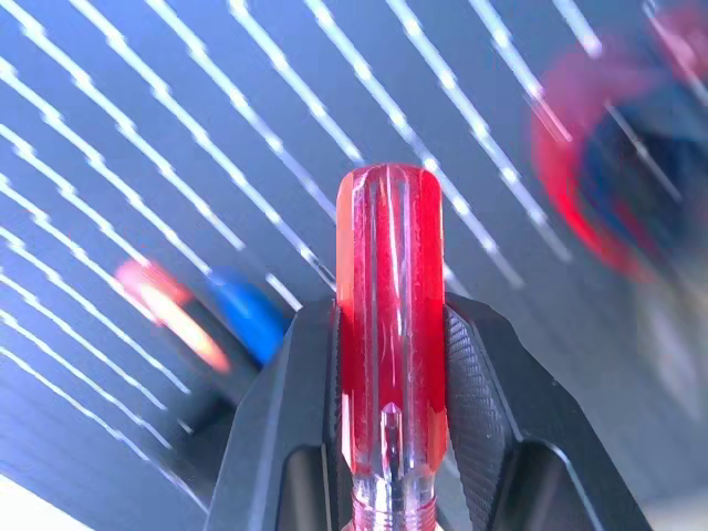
- please estimate depth for pixel 337,132
- 183 millimeters.
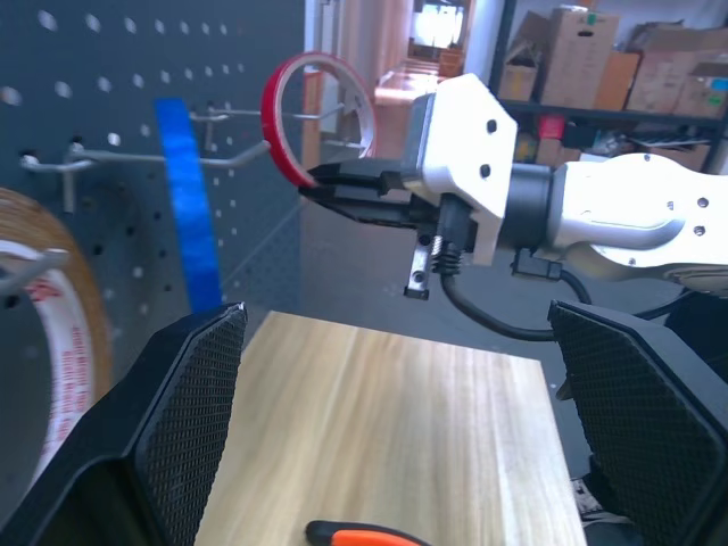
- please estimate depth for pixel 403,498
- 298 millimeters.
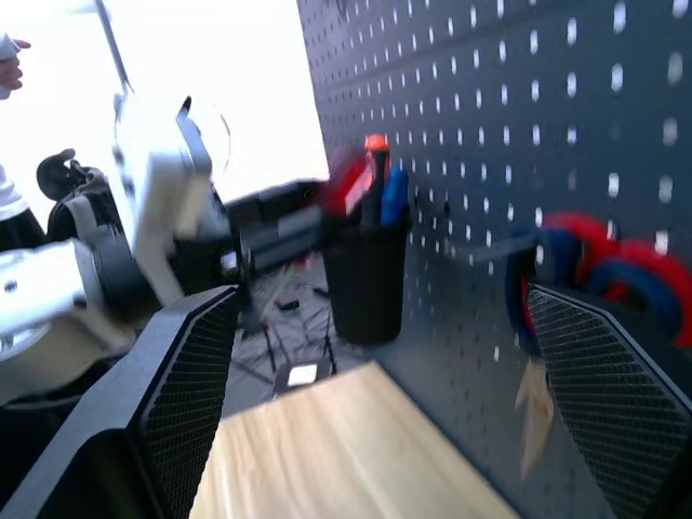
- please estimate depth for pixel 571,26
- 193 millimeters.
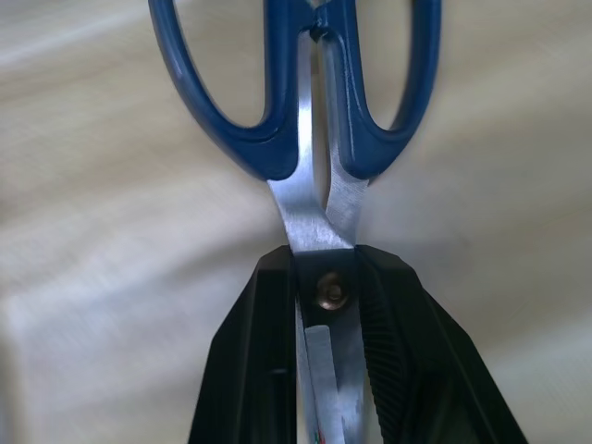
- please estimate depth for pixel 522,56
- 107 millimeters.
